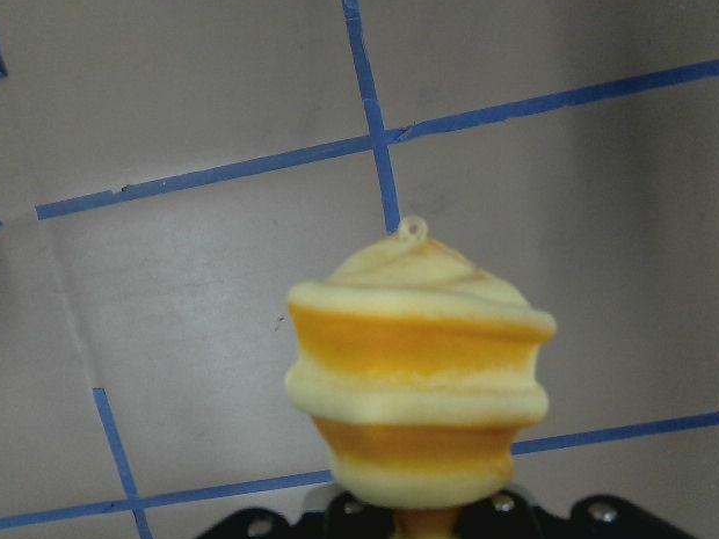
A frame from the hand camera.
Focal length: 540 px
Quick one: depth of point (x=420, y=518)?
Point (x=420, y=518) sits about 11 centimetres away.
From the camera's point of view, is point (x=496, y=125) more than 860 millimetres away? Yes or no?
No
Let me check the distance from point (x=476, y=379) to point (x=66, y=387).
roughly 41 centimetres
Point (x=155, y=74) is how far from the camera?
Roughly 36 centimetres.
